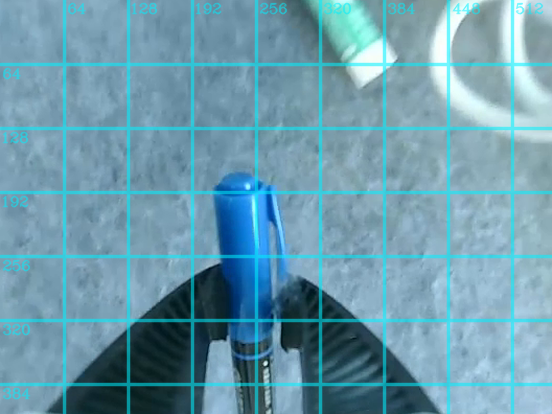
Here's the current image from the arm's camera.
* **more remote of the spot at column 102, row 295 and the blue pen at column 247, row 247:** the spot at column 102, row 295
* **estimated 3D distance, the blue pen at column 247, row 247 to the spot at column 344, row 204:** 121 mm
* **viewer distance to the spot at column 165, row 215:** 211 mm
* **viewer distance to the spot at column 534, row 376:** 245 mm
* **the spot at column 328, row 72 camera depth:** 224 mm
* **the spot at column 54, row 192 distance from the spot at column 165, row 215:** 47 mm
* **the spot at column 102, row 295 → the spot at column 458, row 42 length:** 209 mm
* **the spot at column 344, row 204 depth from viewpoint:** 226 mm
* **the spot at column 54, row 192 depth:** 202 mm
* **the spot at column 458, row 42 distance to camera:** 237 mm
